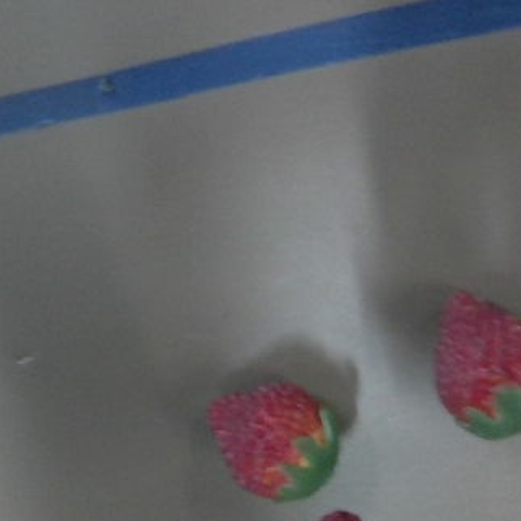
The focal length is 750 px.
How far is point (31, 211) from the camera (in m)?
0.218
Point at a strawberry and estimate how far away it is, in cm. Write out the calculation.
Pixel: (502, 375)
Edges: (472, 430), (520, 320)
Size in pixels = sqrt((520 - 472)**2 + (430 - 320)**2) = 120 px
Physical size ~ 2.8 cm
Distance from the camera = focal length * physical size / size in pixels = 750 * 2.8 / 120 = 17.5 cm
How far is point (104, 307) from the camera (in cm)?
22.3
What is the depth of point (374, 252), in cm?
19.7
